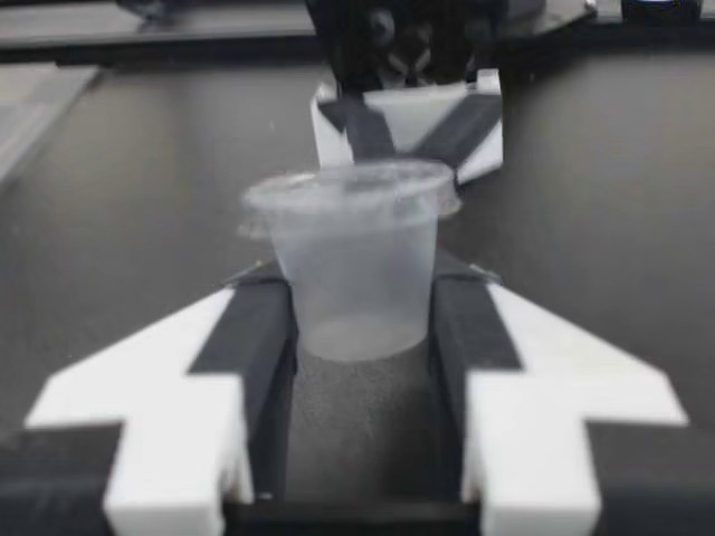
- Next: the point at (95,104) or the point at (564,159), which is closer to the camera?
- The point at (564,159)
